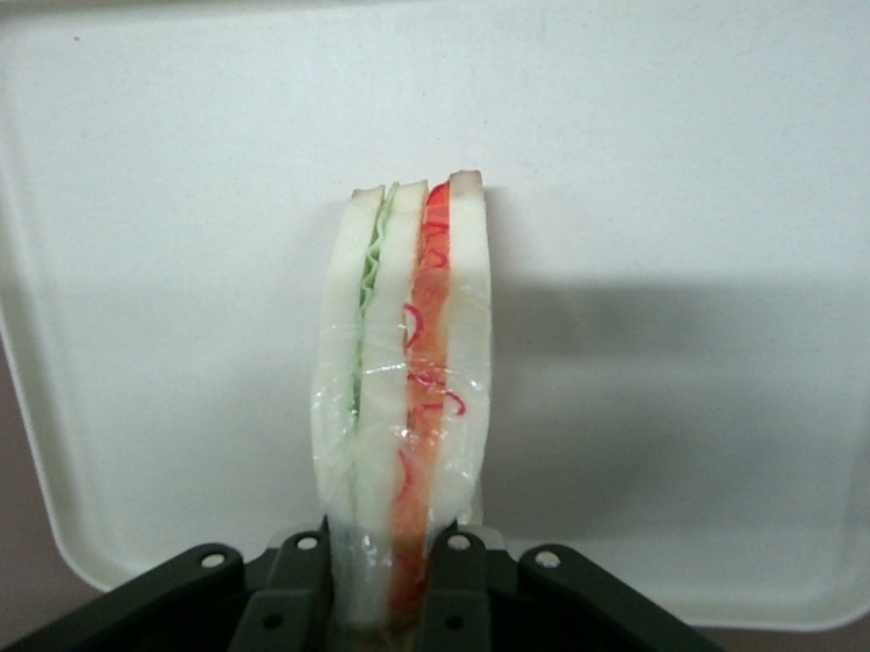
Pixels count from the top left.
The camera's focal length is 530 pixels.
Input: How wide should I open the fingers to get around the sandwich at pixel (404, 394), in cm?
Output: 5.1 cm
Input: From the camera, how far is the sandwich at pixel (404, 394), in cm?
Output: 14.5 cm
